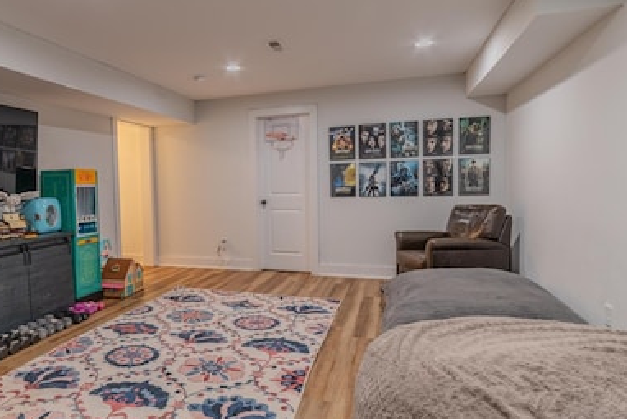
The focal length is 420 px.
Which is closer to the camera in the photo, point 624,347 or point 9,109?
point 624,347

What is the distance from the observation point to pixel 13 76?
289 centimetres

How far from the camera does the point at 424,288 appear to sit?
296 centimetres

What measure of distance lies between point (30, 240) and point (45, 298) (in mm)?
517

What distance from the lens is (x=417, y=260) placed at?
419 cm

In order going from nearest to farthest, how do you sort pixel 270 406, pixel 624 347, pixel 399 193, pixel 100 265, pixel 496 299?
pixel 624 347 → pixel 270 406 → pixel 496 299 → pixel 100 265 → pixel 399 193

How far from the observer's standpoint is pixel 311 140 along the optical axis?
5489 millimetres

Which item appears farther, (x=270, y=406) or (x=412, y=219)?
(x=412, y=219)

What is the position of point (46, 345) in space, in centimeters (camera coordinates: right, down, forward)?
(-197, 101, 283)

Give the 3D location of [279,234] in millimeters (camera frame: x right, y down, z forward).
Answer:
(-500, 335, 5728)

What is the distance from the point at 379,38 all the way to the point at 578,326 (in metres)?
2.56

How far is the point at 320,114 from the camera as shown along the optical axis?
18.0ft

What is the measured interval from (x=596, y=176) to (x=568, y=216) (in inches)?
20.4

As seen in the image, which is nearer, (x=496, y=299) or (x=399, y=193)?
(x=496, y=299)

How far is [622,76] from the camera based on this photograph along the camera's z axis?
266 cm

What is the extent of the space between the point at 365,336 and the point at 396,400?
1.81 m

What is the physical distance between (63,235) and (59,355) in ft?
4.22

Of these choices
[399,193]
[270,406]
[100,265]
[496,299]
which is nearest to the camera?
[270,406]

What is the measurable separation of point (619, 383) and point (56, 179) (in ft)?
13.6

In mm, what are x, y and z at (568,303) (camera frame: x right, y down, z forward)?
(1806, 687, 3483)

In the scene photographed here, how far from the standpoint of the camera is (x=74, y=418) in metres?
1.97

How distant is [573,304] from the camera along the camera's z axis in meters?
3.40

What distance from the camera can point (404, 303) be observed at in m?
2.77
